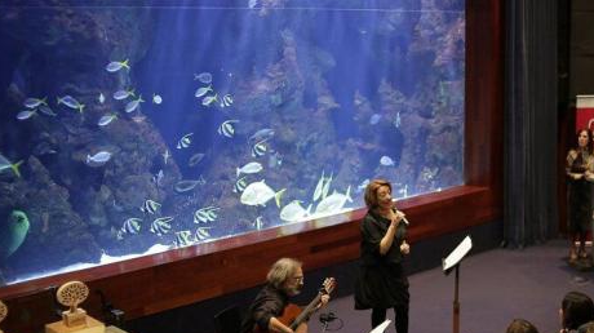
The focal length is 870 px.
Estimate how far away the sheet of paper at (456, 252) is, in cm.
499.6
